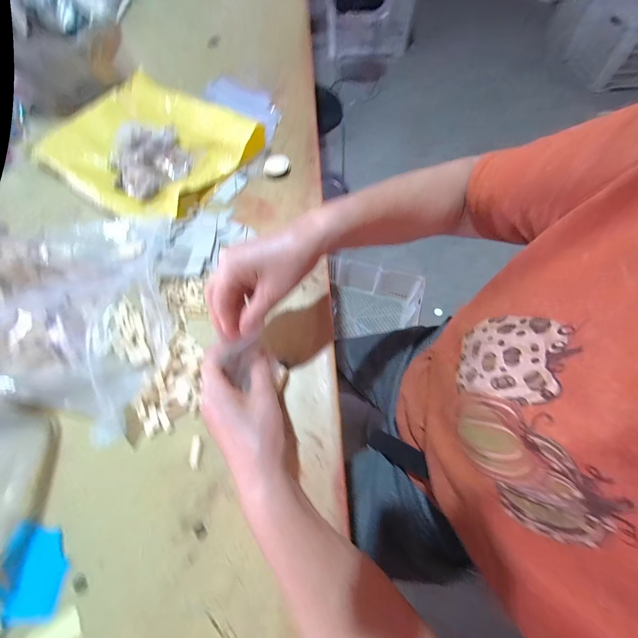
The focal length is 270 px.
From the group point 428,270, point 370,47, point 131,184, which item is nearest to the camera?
point 131,184

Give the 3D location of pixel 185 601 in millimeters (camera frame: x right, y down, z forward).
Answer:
(-123, 261, 250)

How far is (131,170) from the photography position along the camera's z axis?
0.450 meters

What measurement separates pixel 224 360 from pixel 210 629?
0.237 meters

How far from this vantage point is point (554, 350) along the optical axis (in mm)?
222

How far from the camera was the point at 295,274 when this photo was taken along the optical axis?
0.237 m

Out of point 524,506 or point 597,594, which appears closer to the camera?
point 597,594

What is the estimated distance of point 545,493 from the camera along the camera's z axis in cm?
20.3

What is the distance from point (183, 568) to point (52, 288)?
37.2cm

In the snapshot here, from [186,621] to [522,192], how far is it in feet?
1.638

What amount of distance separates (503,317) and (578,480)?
14.4 centimetres

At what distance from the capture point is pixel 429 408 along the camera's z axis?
353mm

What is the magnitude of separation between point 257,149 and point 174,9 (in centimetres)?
70.8

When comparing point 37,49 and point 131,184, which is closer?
point 131,184

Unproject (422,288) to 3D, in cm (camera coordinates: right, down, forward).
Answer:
(38.6, -11.5, 101.2)

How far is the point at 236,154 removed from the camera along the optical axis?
18.88 inches

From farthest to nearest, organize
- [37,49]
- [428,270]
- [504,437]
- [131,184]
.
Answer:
[428,270], [37,49], [131,184], [504,437]

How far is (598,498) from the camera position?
17.1 centimetres

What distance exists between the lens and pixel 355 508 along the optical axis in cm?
43.2

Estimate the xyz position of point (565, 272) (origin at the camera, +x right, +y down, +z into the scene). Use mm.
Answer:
(205, -39, 225)

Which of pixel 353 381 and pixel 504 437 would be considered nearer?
pixel 504 437

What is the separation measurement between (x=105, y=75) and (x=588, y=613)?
0.971 meters

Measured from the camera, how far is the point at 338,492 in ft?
0.898
